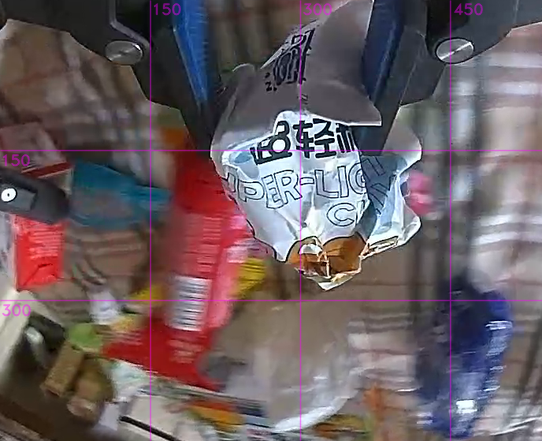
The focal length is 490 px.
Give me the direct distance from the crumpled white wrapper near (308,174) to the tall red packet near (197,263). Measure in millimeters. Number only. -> 101
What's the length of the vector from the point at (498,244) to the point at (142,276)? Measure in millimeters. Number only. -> 223
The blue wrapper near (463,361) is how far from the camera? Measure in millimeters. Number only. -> 239
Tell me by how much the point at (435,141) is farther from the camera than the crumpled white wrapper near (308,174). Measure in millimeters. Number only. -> 100
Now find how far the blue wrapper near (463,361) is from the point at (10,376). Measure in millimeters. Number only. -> 1400
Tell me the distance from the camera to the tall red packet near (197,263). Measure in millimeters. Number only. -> 199
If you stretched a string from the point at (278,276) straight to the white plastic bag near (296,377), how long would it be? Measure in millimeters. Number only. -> 60
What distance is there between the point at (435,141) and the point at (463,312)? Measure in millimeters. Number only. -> 94
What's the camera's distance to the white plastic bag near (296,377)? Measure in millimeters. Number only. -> 275
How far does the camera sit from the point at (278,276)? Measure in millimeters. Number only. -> 296
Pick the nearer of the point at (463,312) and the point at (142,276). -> point at (463,312)
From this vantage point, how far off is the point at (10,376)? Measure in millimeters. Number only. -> 1272
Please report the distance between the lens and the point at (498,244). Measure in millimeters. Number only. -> 237
